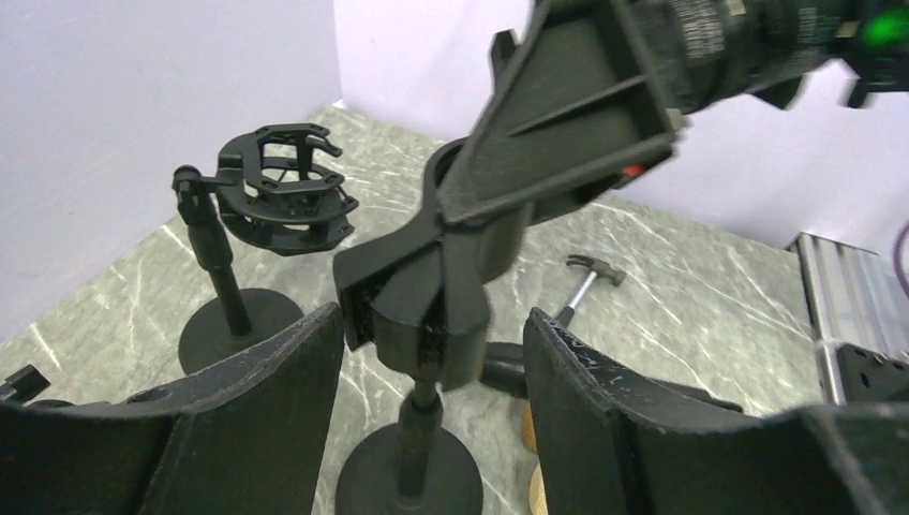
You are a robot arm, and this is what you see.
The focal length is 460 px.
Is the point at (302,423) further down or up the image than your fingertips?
Down
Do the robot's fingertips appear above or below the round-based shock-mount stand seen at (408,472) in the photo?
Above
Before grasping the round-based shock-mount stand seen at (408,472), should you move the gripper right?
No
